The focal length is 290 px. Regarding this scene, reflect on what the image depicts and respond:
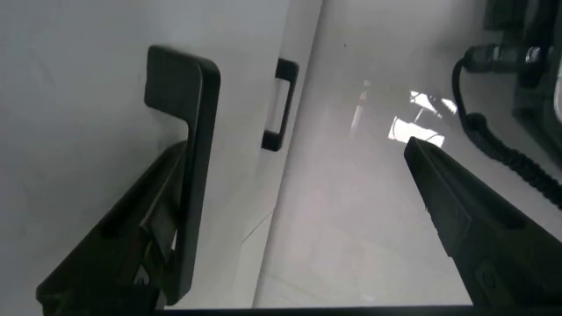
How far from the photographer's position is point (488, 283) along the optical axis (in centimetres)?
8.0

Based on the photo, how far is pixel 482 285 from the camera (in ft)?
0.27
